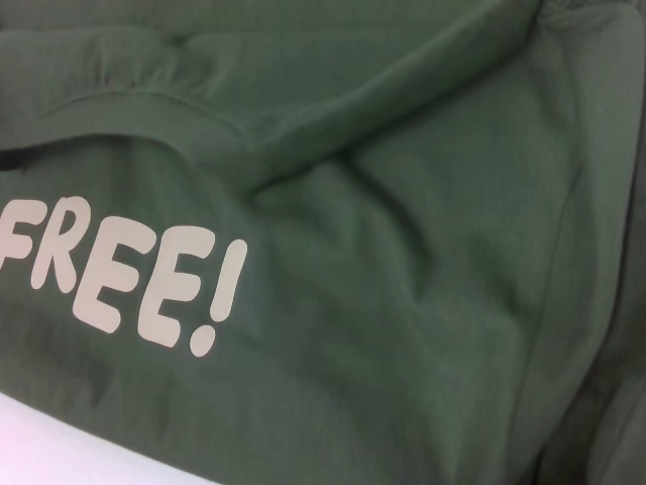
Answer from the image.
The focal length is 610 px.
Query: Report the depth value at pixel <135, 382>.
Result: ~27.6 cm
Query: Give me the range from the camera to pixel <277, 274>.
Result: ~25.7 cm
Query: From the viewpoint of this shot, is pixel <435, 274> under 30 cm away? Answer yes or no.
Result: yes
Query: Compare the depth of pixel <176, 85> and pixel <613, 67>. Which is farther?
Result: pixel <176, 85>
Query: Give me the depth of pixel <475, 133>.
Result: ~23.5 cm
Query: how far away is pixel <435, 274> from pixel <83, 88>
Result: ~23.7 cm
